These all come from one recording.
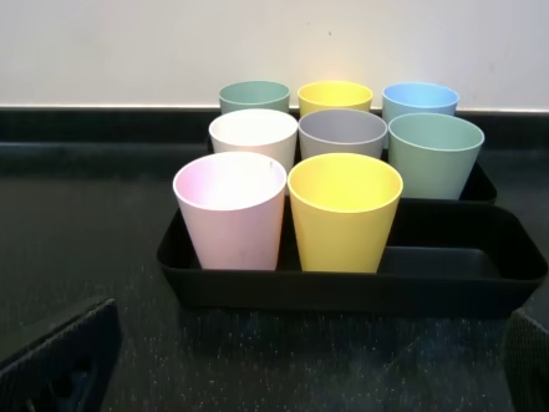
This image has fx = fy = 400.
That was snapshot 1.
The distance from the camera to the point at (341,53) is forty-six centimetres.
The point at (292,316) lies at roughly twenty-nine centimetres from the camera.
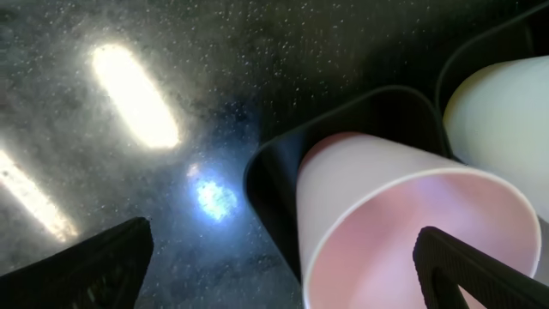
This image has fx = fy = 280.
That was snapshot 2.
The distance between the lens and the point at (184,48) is fifteen centimetres.
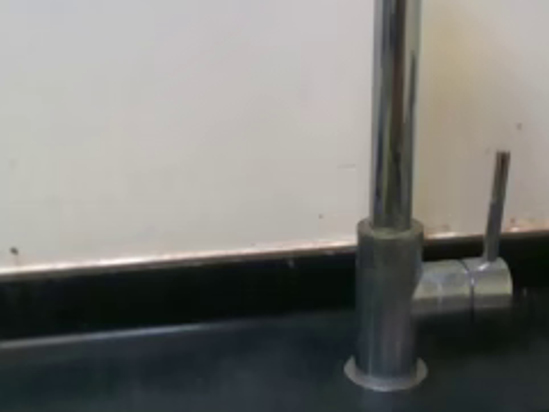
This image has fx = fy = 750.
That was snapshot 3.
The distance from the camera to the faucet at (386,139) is thirty-eight centimetres.
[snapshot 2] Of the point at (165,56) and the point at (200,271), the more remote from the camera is the point at (200,271).
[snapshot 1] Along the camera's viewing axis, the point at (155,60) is forty-eight centimetres out.
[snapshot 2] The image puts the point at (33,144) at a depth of fifteen centimetres.
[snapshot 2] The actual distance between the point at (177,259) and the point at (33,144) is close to eleven centimetres.
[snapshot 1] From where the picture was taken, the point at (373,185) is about thirty centimetres away.
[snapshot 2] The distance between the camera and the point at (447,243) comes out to seven centimetres.
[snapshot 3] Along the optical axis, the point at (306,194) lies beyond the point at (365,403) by eleven centimetres.
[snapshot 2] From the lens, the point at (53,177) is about sixteen centimetres away.
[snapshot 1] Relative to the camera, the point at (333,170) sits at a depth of thirty centimetres.
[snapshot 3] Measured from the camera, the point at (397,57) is thirty-six centimetres away.
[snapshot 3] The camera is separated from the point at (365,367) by forty-two centimetres.
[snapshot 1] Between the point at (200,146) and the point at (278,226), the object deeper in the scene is the point at (200,146).
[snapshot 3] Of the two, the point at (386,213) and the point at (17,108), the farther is the point at (17,108).
